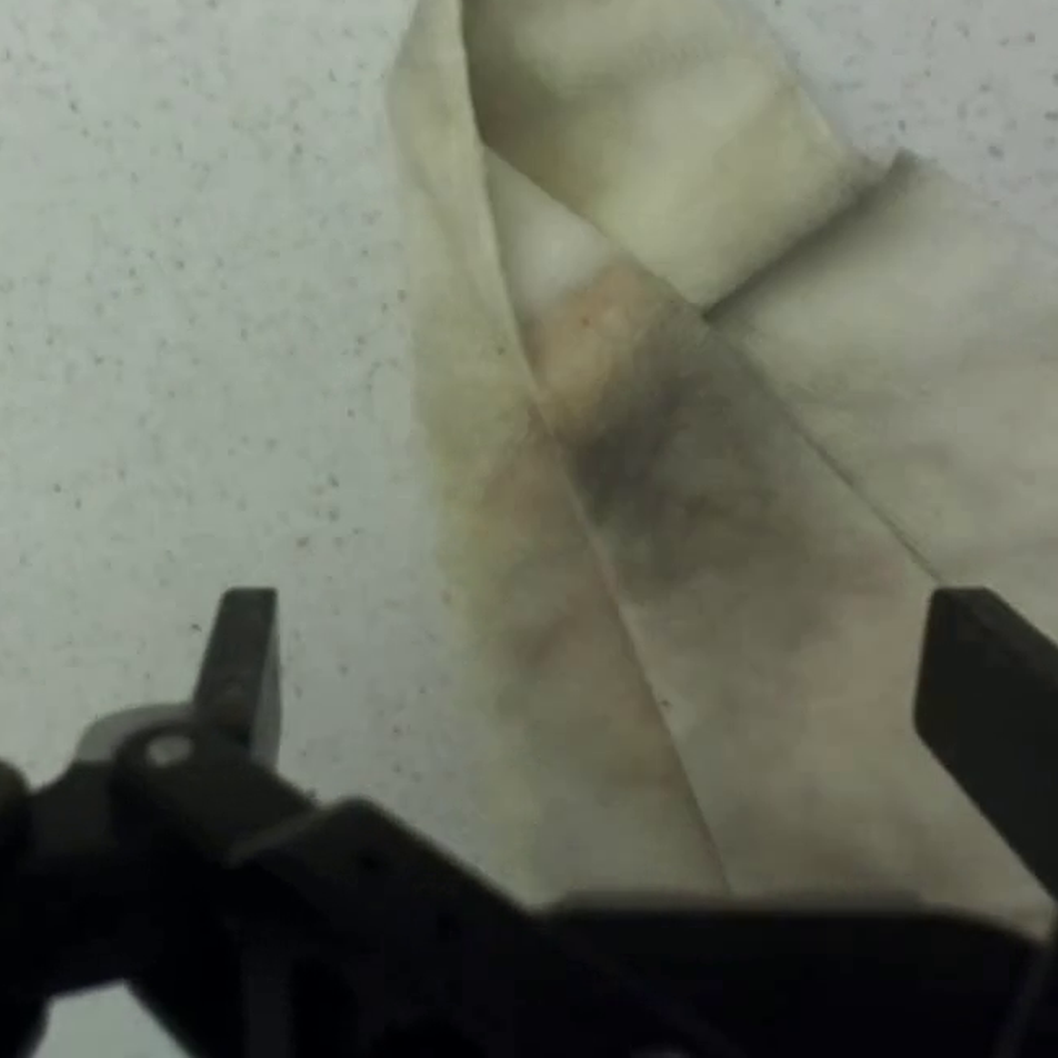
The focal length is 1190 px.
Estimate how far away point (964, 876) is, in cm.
27.5
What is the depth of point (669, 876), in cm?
29.3
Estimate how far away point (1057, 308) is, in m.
0.245
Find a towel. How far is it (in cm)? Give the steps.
Pixel: (782, 536)
Edges: (505, 796), (992, 206)
Size in pixels = √((992 − 505)² + (796 − 206)²) = 765 px
True size ≈ 17.2 cm
Distance from the camera = focal length × true size / size in pixels = 1190 × 17.2 / 765 = 26.8 cm
